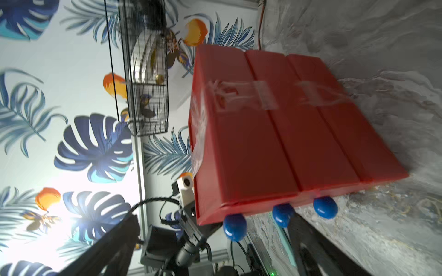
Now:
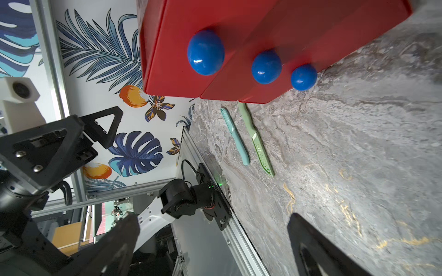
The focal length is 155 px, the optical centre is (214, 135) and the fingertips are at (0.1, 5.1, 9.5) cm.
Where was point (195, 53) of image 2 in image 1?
[227, 230]
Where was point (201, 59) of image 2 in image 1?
[231, 233]
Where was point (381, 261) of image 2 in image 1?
out of view
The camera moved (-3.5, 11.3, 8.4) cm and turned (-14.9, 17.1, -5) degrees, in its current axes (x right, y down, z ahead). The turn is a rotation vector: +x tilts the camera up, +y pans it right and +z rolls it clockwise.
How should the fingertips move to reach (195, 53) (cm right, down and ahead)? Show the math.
Match in image 1: (227, 230)
Lens distortion: small, but non-square pixels can throw off triangulation
Depth by eye: about 11.9 cm
Right of the camera: about -1.4 cm
Down from the camera: about -5.9 cm
Offset = (right, down, depth) - fingertips = (-1.4, -5.9, 11.9) - (0.1, 5.1, 9.5) = (-1.5, -11.0, 2.4) cm
Would closing now pinch that exact spot? no
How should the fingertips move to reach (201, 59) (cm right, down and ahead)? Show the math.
Match in image 1: (231, 233)
Lens distortion: small, but non-square pixels can throw off triangulation
Depth by eye: about 11.9 cm
Right of the camera: about -1.0 cm
Down from the camera: about -5.4 cm
Offset = (right, down, depth) - fingertips = (-1.0, -5.4, 11.9) - (0.1, 5.1, 9.5) = (-1.1, -10.5, 2.4) cm
Would closing now pinch that exact spot? no
